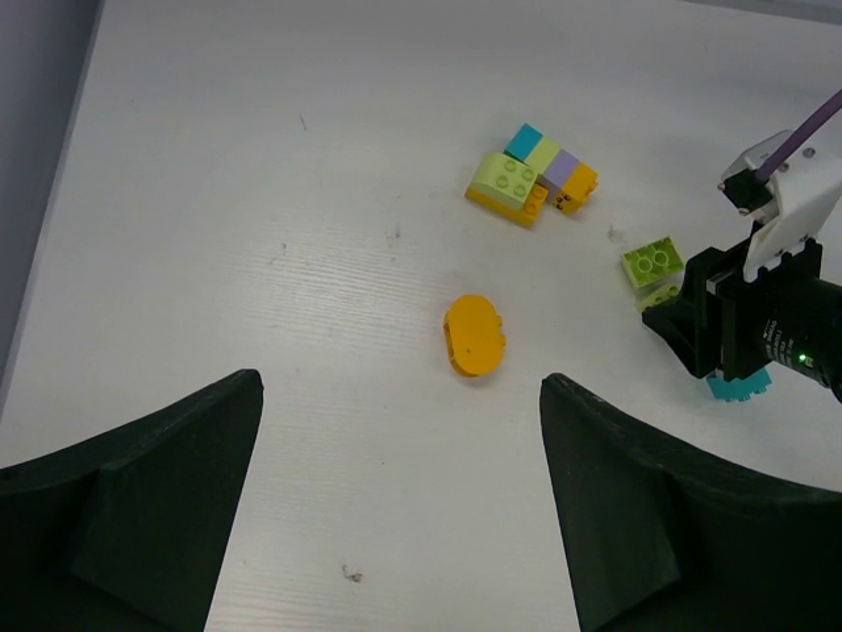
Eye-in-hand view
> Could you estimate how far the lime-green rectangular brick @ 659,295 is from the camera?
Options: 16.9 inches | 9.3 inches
16.9 inches
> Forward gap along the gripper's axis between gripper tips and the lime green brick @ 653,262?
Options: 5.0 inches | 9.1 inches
9.1 inches
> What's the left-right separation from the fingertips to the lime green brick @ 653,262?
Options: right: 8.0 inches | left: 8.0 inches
right: 8.0 inches
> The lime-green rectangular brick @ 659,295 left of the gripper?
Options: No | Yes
No
